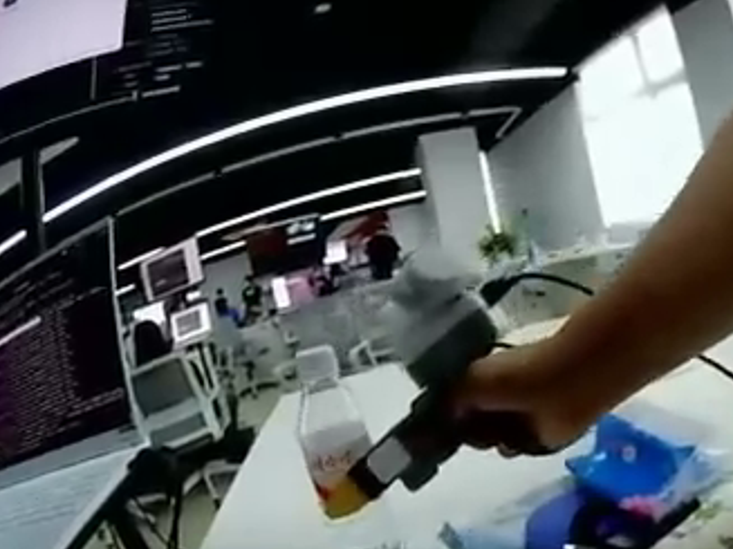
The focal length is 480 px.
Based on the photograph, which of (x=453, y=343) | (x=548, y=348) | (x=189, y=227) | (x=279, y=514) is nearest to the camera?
(x=548, y=348)

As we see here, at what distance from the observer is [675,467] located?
0.27 metres

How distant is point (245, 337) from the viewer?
5.20 meters

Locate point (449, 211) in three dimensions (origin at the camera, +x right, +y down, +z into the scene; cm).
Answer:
(102.2, -80.3, 597.2)

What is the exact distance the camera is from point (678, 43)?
2.74 meters

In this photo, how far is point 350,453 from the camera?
0.32 m

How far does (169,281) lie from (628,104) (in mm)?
4071

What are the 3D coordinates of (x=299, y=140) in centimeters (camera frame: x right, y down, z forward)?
(-90.2, -164.7, 568.5)

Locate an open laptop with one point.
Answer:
[39,426]

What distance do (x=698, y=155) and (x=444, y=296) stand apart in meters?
3.62

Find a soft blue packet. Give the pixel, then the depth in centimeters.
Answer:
(651, 460), 30.5 centimeters

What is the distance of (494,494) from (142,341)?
2.51 metres

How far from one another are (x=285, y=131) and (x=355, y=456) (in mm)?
5406

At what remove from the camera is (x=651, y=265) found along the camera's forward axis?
198 mm

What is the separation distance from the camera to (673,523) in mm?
242

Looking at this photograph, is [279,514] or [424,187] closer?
[279,514]

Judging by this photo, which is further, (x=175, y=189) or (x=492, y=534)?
(x=175, y=189)

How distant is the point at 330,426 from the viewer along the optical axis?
0.32 m

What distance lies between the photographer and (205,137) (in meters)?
4.32
